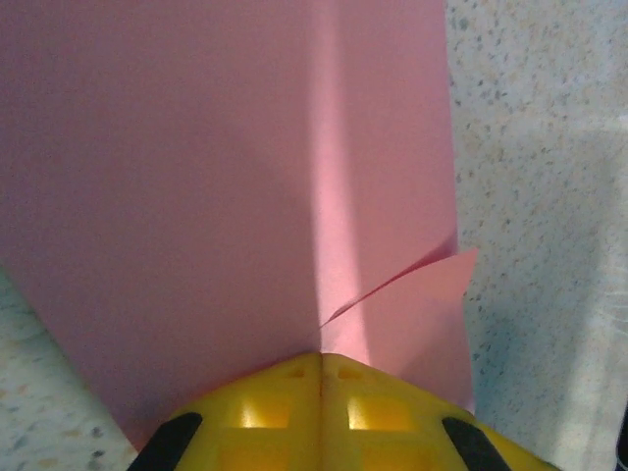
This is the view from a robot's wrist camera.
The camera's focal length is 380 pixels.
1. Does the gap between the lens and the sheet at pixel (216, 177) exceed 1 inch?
Yes.
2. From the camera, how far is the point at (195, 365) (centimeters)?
7.2 centimeters.
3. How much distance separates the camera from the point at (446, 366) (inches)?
5.2 inches.
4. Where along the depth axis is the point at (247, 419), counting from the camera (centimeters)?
7.0 centimeters.
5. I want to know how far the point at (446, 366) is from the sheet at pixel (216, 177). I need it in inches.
4.2 inches.
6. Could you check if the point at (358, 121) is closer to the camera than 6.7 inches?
Yes.
